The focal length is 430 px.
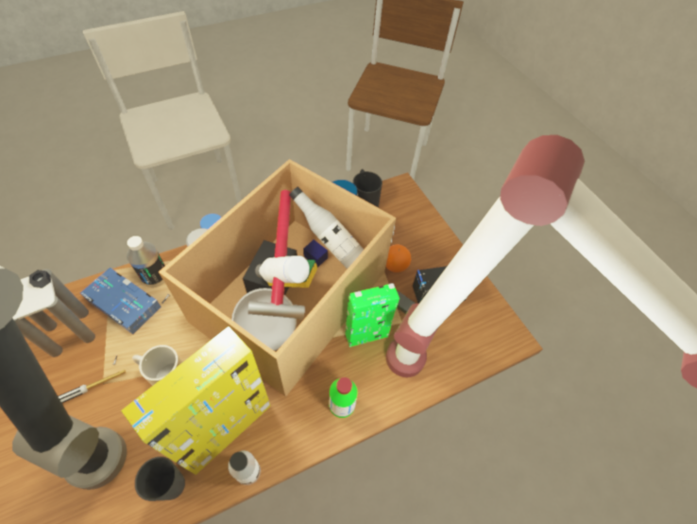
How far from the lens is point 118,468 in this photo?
0.829 metres

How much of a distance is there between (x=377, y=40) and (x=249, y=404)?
2093 mm

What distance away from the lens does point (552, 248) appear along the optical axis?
232.7 centimetres

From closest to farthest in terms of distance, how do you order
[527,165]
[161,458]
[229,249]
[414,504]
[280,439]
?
[527,165] → [161,458] → [280,439] → [229,249] → [414,504]

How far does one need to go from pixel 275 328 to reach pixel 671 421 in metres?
1.810

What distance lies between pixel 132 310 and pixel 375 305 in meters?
0.567

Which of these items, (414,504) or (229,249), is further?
(414,504)

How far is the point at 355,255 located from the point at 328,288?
0.504 ft

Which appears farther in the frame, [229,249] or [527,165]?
[229,249]

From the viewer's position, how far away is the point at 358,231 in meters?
1.056

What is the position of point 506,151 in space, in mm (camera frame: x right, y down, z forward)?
(994, -691, 2742)

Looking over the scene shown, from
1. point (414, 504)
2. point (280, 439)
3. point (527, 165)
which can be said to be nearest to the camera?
point (527, 165)

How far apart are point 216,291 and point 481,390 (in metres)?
1.306

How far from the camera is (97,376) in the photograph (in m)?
0.943

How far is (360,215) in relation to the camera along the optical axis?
100.6 centimetres

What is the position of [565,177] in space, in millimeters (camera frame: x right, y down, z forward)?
(220, -86, 443)

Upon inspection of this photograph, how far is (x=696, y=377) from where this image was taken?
20.33 inches

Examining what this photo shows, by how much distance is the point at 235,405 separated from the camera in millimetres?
771

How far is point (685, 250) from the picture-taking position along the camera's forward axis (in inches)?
93.02

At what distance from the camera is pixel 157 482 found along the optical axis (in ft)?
2.684

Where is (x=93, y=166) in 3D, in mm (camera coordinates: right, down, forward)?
(-1481, -552, 2505)

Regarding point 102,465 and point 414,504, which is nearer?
point 102,465

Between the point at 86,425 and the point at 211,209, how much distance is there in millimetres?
1766
